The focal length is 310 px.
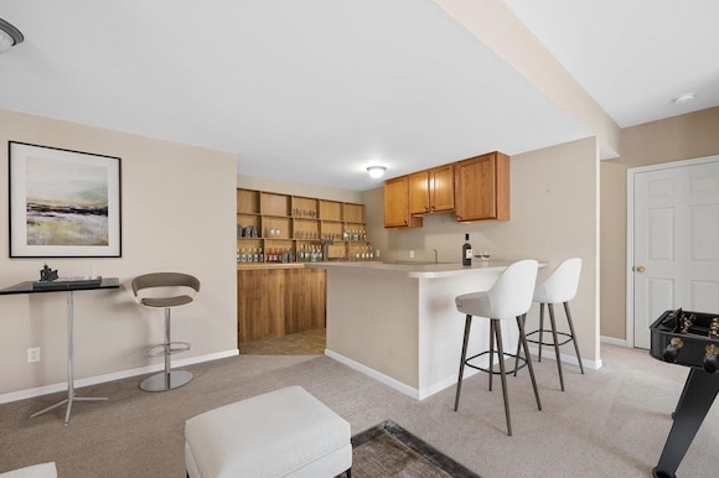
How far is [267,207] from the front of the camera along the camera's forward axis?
16.7 feet

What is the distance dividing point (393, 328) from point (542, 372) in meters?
1.60

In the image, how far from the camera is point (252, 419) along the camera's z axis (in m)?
1.47

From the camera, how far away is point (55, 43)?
5.86 feet

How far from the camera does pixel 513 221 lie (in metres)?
3.81

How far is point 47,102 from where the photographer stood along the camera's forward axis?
248 centimetres

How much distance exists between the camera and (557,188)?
3432 mm

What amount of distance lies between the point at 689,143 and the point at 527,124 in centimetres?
208

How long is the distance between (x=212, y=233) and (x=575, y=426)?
3727mm

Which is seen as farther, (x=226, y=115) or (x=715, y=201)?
(x=715, y=201)

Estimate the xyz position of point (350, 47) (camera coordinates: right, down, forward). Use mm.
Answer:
(-53, -1101, 1826)

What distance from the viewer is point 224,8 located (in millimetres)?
1537

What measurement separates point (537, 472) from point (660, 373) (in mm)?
2291

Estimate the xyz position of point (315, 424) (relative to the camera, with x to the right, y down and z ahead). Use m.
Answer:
(-0.21, 0.88, 1.47)

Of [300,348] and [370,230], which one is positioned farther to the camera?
[370,230]

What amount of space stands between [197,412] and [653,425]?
3.24m

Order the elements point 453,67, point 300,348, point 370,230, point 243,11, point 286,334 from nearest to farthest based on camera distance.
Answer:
point 243,11 → point 453,67 → point 300,348 → point 286,334 → point 370,230

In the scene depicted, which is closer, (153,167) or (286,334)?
(153,167)

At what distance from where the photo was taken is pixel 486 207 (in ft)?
12.4

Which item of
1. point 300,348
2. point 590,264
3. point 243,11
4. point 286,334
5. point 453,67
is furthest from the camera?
point 286,334

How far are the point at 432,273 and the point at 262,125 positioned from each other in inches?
81.8

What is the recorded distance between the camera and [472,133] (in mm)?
3152

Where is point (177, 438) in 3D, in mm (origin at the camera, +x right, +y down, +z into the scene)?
(-1190, 1315, 2030)
